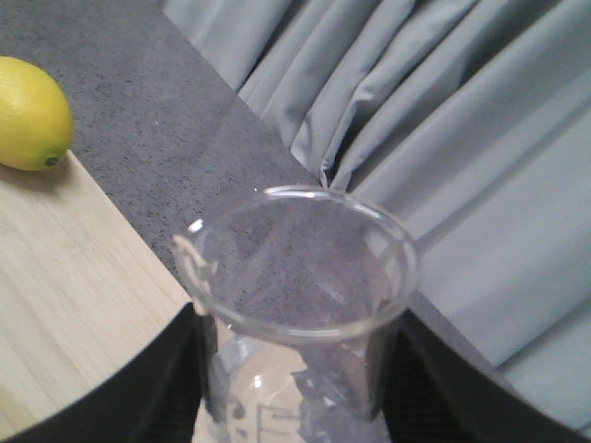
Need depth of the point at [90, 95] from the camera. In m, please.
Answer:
0.460
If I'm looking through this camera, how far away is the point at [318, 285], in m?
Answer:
0.132
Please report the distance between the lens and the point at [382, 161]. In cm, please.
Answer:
58.4
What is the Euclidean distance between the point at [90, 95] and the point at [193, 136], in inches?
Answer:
4.4
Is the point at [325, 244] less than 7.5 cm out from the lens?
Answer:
No.
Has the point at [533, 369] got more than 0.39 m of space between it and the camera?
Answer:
Yes.
